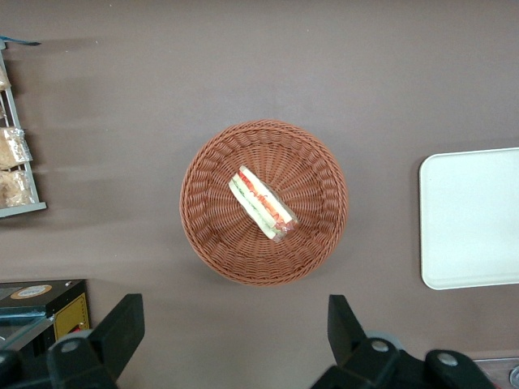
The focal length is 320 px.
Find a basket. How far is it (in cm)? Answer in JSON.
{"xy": [202, 234], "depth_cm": 57.6}
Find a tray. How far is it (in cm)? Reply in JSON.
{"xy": [471, 219], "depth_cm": 60.4}
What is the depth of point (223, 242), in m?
0.599
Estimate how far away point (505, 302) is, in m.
0.625
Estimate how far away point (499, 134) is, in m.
0.586
